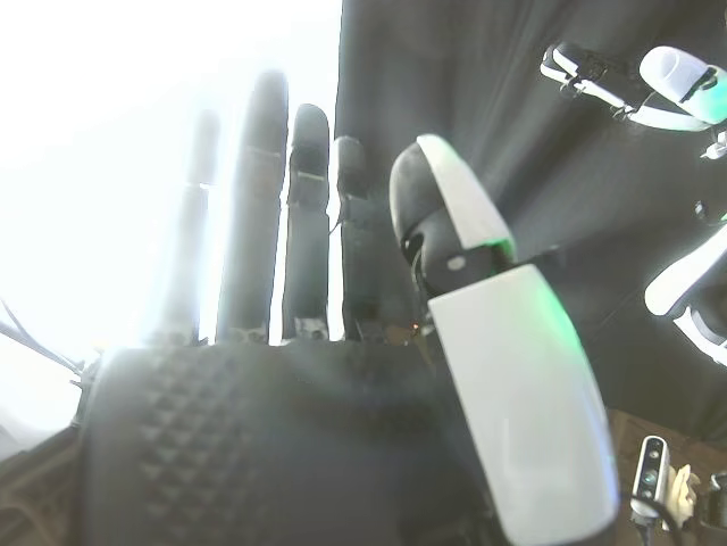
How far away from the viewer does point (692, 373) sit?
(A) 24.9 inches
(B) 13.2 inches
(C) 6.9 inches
A
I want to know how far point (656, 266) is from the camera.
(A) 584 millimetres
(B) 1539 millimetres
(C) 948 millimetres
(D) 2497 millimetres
A
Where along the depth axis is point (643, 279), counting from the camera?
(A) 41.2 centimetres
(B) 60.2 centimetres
B
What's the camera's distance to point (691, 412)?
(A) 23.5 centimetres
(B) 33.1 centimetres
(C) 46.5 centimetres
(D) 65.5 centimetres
D
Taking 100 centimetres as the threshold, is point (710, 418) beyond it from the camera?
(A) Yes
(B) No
B
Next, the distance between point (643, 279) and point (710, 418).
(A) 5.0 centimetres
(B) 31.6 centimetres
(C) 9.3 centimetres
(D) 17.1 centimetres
B
